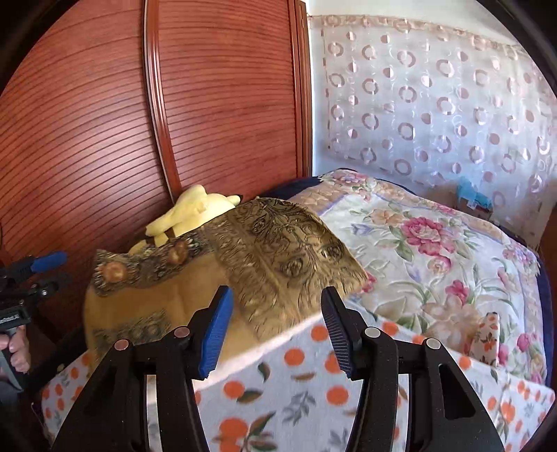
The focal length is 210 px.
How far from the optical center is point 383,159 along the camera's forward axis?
1635mm

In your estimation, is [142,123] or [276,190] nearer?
[142,123]

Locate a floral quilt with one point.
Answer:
(435, 250)

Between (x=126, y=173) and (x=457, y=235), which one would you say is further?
(x=457, y=235)

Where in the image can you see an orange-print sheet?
(296, 400)

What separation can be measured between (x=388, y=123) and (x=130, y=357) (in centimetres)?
192.9

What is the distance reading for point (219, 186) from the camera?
30.20 inches

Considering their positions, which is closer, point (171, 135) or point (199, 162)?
point (171, 135)

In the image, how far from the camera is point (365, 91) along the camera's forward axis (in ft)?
4.64

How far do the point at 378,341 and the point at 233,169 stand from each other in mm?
806

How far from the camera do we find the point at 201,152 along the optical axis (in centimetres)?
66.1

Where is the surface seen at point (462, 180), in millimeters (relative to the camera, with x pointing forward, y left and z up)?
(1218, -1440, 440)

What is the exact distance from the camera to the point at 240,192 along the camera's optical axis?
2.803 feet

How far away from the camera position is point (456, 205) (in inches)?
48.79

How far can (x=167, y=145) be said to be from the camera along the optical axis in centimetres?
55.8

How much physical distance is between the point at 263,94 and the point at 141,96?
482mm

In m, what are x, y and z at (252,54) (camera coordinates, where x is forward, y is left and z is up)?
(0.614, 0.102, 0.694)

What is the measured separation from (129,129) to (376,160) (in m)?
1.80

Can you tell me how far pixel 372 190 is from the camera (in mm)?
1006
